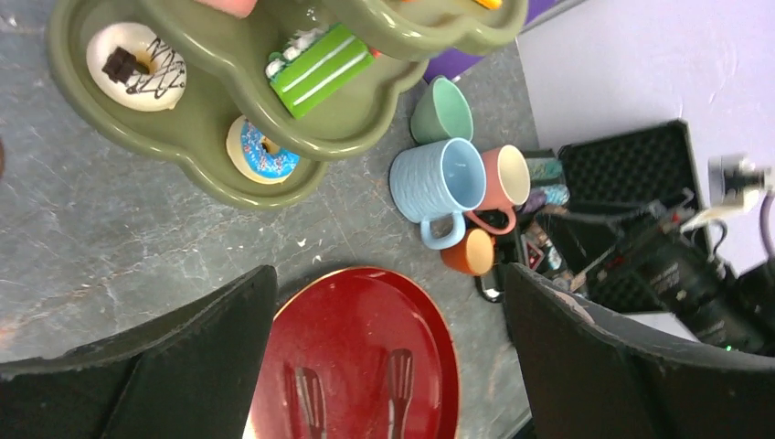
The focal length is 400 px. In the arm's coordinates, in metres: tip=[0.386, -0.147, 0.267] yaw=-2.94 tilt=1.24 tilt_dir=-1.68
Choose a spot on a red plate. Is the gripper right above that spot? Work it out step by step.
Red plate: pixel (362, 315)
Where the gripper would land: (193, 296)
Gap right in the picture ≈ 0.182 m
Gap up in the picture ≈ -0.015 m
Picture right, in the arm's axes = (cos(yaw), sin(yaw)) = (cos(-2.94), sin(-2.94)) = (-0.980, -0.200)
Picture up, in the arm's axes = (-sin(yaw), cos(yaw)) = (0.200, -0.980)
Move = gap right × picture right + gap up × picture up = 0.182 × (-0.980, -0.200) + (-0.015) × (0.200, -0.980) = (-0.181, -0.022) m
Goal = tip + move = (0.386, -0.147) + (-0.181, -0.022) = (0.205, -0.169) m
Distance to move = √((-0.181)² + (-0.022)²) = 0.182 m
Lined up (within 0.02 m)? 0.182 ≥ 0.02, so no
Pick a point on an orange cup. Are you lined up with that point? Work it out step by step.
Orange cup: pixel (469, 256)
Where the gripper would land: (193, 296)
Gap right in the picture ≈ 0.318 m
Gap up in the picture ≈ 0.059 m
Picture right, in the arm's axes = (cos(yaw), sin(yaw)) = (cos(-2.94), sin(-2.94)) = (-0.980, -0.200)
Picture up, in the arm's axes = (-sin(yaw), cos(yaw)) = (0.200, -0.980)
Move = gap right × picture right + gap up × picture up = 0.318 × (-0.980, -0.200) + 0.059 × (0.200, -0.980) = (-0.300, -0.121) m
Goal = tip + move = (0.386, -0.147) + (-0.300, -0.121) = (0.086, -0.268) m
Distance to move = √((-0.300)² + (-0.121)²) = 0.323 m
Lined up (within 0.02 m)? 0.323 ≥ 0.02, so no
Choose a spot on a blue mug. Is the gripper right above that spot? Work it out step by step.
Blue mug: pixel (437, 169)
Where the gripper would land: (193, 296)
Gap right in the picture ≈ 0.225 m
Gap up in the picture ≈ 0.148 m
Picture right, in the arm's axes = (cos(yaw), sin(yaw)) = (cos(-2.94), sin(-2.94)) = (-0.980, -0.200)
Picture up, in the arm's axes = (-sin(yaw), cos(yaw)) = (0.200, -0.980)
Move = gap right × picture right + gap up × picture up = 0.225 × (-0.980, -0.200) + 0.148 × (0.200, -0.980) = (-0.191, -0.190) m
Goal = tip + move = (0.386, -0.147) + (-0.191, -0.190) = (0.195, -0.337) m
Distance to move = √((-0.191)² + (-0.190)²) = 0.269 m
Lined up (within 0.02 m)? 0.269 ≥ 0.02, so no
